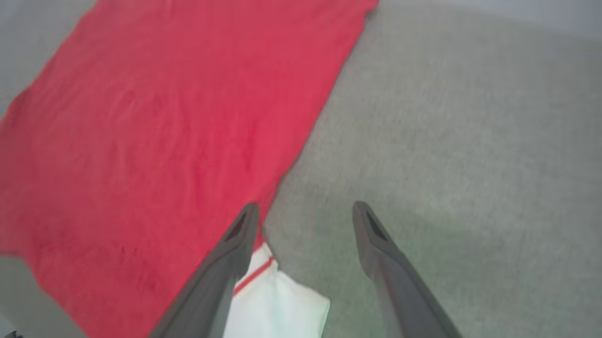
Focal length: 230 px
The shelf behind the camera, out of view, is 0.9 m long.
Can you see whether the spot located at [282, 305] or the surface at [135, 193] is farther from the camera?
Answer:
The surface at [135, 193].
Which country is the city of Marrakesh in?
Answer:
Morocco
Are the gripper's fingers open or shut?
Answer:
Open
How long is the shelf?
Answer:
The shelf is 0.9 m long.
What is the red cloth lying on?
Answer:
The red cloth is lying on a grey surface.
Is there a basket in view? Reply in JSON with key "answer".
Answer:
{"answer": "no"}
